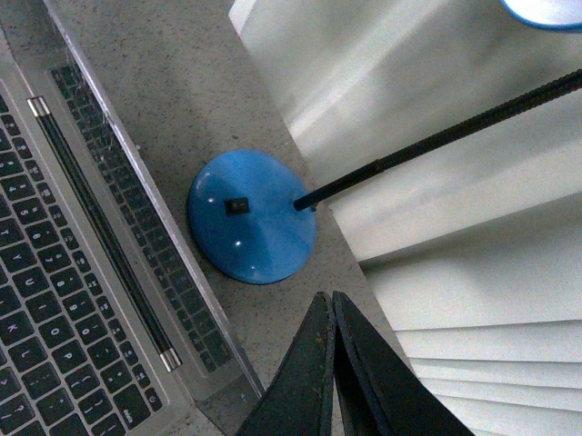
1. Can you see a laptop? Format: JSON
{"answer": true}
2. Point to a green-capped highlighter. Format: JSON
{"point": null}
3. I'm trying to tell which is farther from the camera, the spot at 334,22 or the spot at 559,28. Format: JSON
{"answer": "spot at 334,22"}
